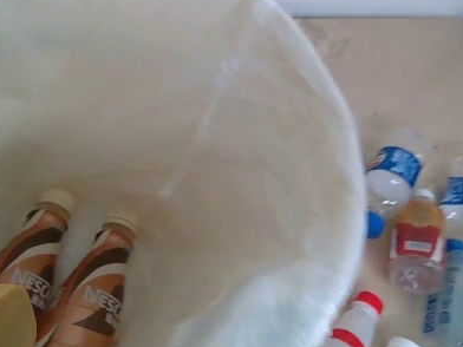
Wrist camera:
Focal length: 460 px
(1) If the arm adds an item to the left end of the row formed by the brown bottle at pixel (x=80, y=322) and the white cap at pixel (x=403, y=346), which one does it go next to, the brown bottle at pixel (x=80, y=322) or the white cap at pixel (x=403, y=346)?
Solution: the brown bottle
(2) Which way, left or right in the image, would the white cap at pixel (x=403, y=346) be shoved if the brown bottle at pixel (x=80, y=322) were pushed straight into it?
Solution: right
